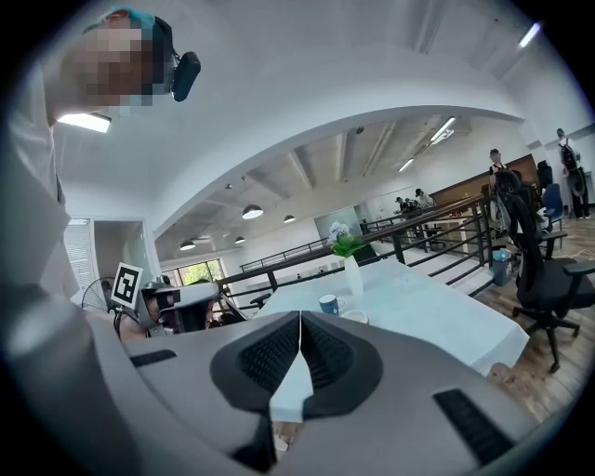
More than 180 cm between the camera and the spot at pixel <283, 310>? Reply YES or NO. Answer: NO
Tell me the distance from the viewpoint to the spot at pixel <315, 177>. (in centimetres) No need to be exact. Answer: The depth is 529 cm.
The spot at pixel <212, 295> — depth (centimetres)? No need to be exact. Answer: 19 cm from the camera.
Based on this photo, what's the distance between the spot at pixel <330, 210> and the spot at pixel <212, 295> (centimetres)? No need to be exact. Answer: It comes to 627 cm.
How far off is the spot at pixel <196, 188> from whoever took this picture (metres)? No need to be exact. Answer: 1.57 m from the camera.
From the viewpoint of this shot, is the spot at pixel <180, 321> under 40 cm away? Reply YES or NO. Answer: YES
